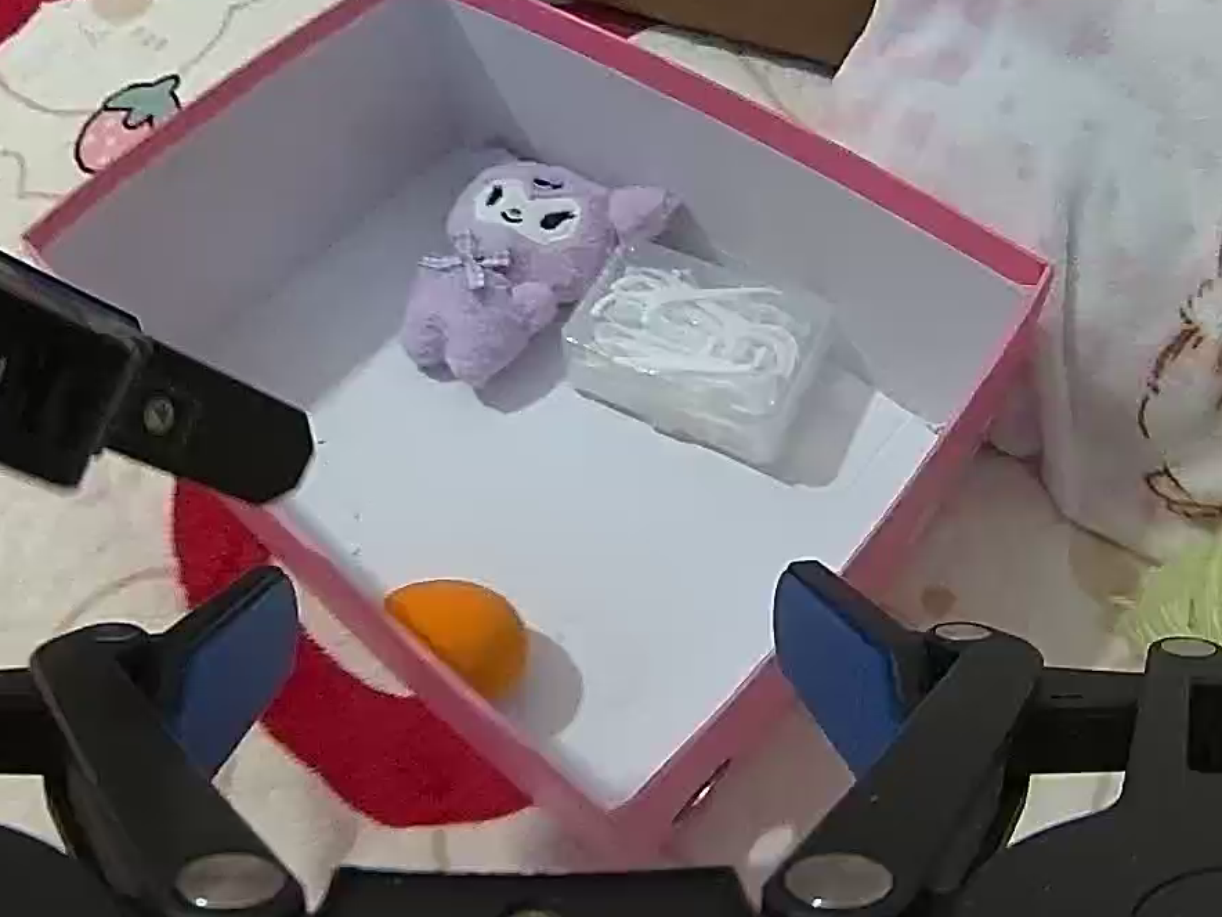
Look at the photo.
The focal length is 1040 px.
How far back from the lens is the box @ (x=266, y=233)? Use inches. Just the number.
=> 17.0
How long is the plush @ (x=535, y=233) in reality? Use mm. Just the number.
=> 100
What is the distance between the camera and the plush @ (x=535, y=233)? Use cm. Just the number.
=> 40.5
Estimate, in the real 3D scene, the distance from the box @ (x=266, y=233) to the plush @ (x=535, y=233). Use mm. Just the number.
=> 118
